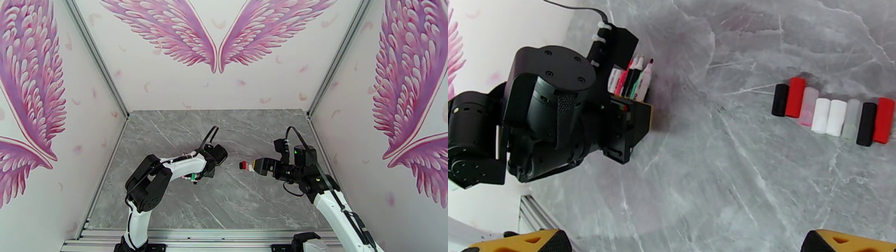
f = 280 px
Move the end effector until it points at the round black motor housing at [556, 72] — how far in each direction, sideways and vertical?
[A] left 99 millimetres / down 24 millimetres
[B] left 99 millimetres / up 24 millimetres
[C] right 99 millimetres / up 24 millimetres
[D] right 99 millimetres / down 24 millimetres

B

What's the camera's distance to the round black motor housing at [556, 72]?
[A] 277 millimetres
[B] 132 millimetres
[C] 192 millimetres
[D] 92 millimetres

C

